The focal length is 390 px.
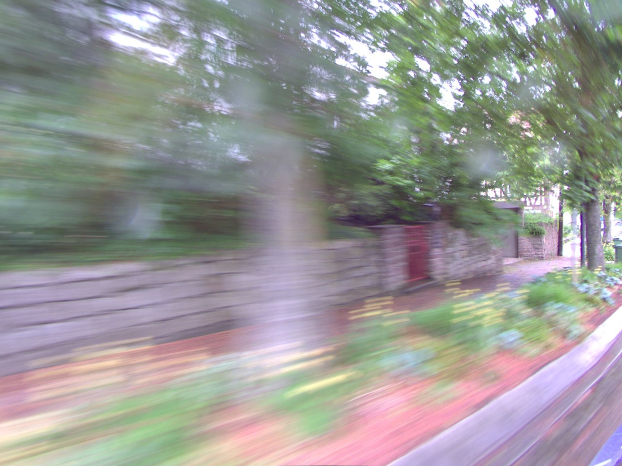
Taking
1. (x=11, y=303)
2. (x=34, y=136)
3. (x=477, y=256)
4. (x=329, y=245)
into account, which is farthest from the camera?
(x=477, y=256)

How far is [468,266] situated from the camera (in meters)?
11.3

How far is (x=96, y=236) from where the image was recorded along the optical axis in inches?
201

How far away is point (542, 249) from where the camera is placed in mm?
18799

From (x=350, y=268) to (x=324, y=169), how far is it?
6.51 feet

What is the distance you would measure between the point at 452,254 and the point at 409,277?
80.6 inches

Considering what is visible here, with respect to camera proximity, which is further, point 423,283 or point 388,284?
point 423,283

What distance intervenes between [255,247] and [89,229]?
2.25 m

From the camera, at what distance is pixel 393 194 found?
11.3 m

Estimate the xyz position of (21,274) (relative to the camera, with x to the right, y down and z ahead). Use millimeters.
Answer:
(-2955, 412, 4099)

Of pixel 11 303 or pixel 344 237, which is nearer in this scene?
pixel 11 303

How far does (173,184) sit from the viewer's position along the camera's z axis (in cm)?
503

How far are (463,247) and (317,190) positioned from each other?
213 inches

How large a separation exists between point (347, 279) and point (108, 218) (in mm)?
4224

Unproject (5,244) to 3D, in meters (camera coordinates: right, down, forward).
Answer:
(-3.16, 0.12, 4.15)

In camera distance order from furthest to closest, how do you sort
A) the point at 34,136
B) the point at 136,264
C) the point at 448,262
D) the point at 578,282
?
the point at 448,262
the point at 578,282
the point at 136,264
the point at 34,136

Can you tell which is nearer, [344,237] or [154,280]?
[154,280]

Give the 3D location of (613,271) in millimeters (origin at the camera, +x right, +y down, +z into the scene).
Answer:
(8090, 988, 9967)

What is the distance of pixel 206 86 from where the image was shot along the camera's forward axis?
1.74 metres

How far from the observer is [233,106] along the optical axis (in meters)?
1.62

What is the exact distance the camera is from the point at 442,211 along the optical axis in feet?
35.6

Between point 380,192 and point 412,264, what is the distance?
2.86 metres

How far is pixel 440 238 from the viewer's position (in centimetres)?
985
